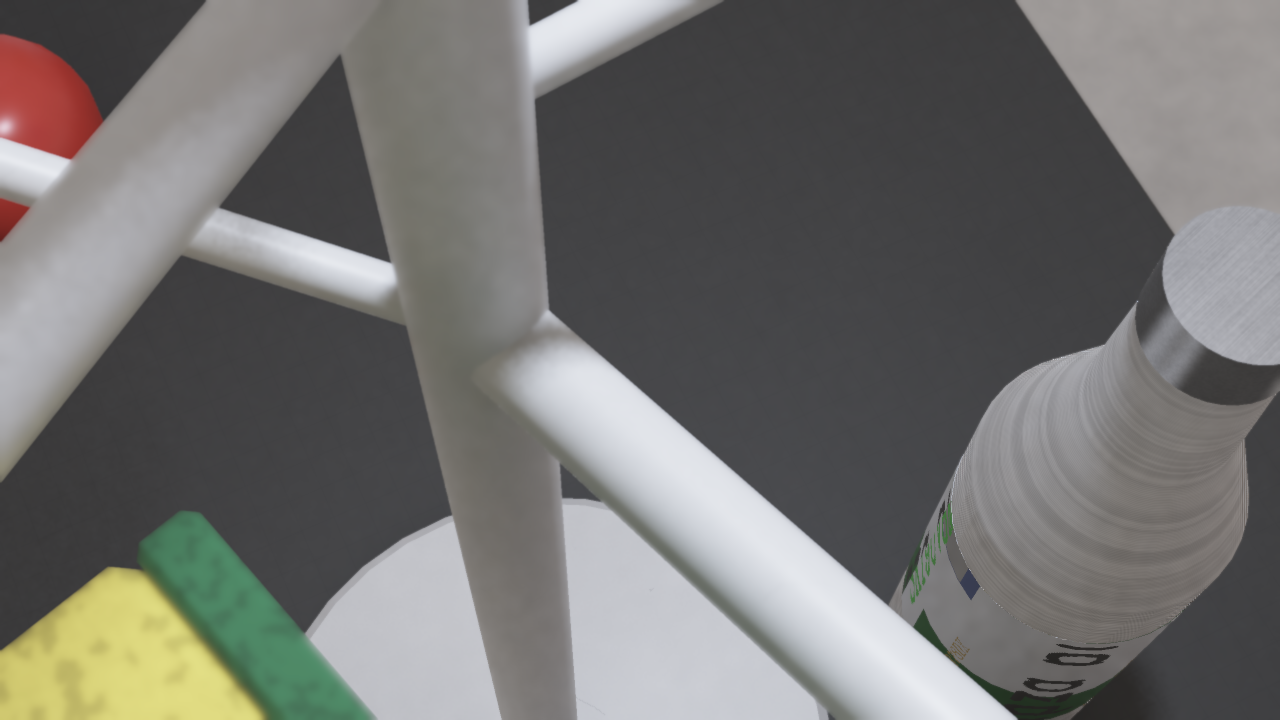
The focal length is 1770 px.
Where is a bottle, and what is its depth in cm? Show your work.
Location: (1107, 481)
Edge pixels: (1039, 365), (1231, 557)
Apparent span = √((1231 - 1039)² + (557 - 365)²) = 272 px
Actual span ≈ 5.6 cm
Distance = focal length × actual span / apparent span = 1770 × 5.6 / 272 = 36.4 cm
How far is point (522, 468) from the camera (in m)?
0.25
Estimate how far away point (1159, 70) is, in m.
1.49
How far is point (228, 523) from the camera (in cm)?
51.9
